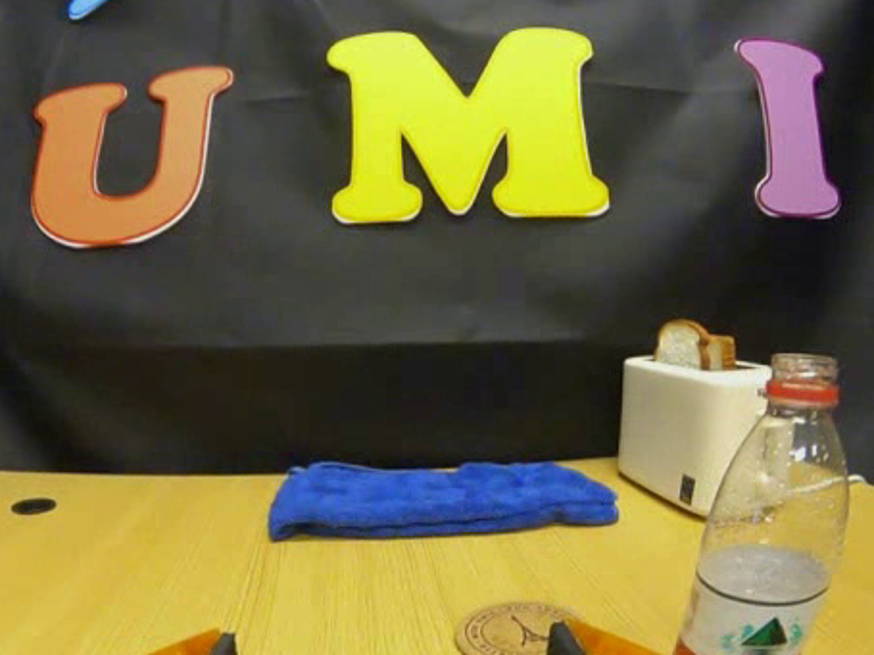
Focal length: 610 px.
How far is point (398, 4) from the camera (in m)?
0.679
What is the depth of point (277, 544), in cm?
52.7
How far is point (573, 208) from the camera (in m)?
0.690
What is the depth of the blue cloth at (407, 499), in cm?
60.3
